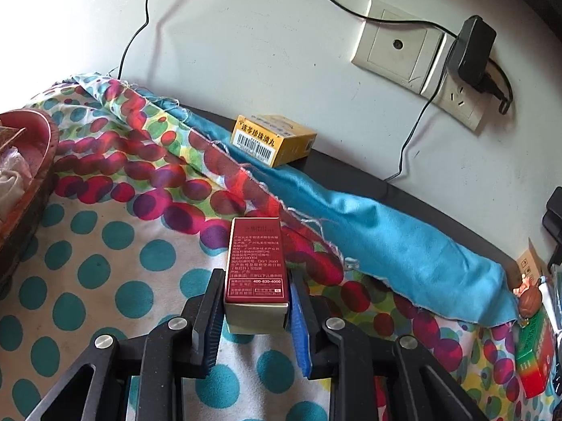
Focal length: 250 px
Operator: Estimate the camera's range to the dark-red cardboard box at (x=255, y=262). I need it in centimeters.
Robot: Around 12.0 centimeters
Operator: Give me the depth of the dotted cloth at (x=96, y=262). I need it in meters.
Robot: Around 0.134 meters
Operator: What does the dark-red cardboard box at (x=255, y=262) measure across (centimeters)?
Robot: Around 2.9 centimeters
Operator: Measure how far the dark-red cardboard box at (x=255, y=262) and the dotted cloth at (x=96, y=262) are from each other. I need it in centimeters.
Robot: Around 10.4 centimeters
